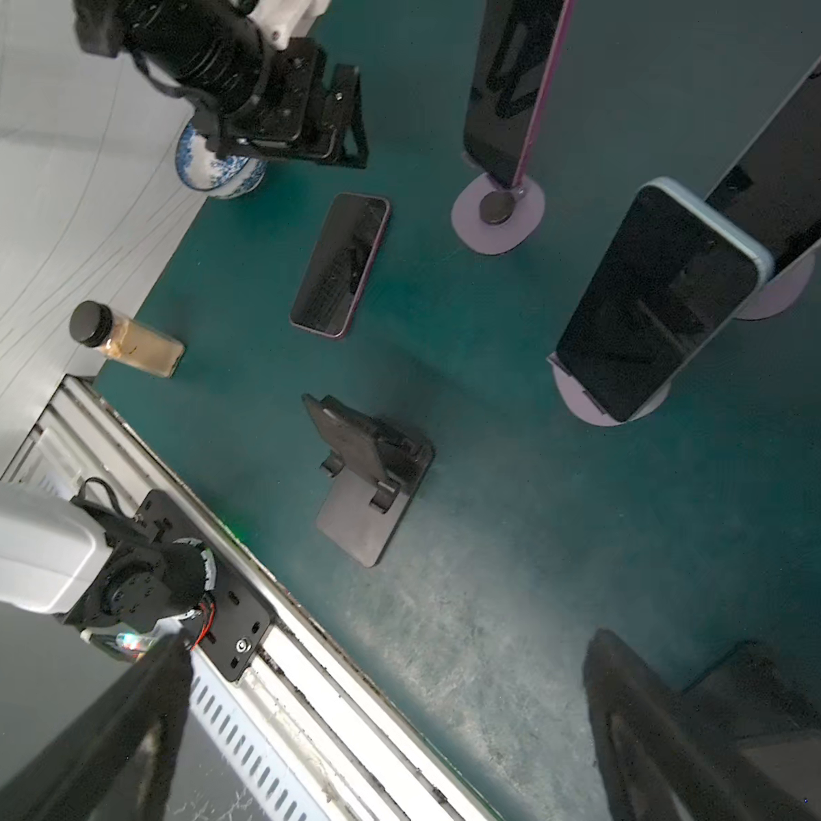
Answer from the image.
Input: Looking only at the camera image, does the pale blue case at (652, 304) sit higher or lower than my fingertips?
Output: higher
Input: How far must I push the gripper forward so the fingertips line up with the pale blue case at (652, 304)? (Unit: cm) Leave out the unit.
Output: 18.7
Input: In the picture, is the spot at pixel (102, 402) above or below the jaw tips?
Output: above
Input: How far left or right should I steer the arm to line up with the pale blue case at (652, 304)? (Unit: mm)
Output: right by 147
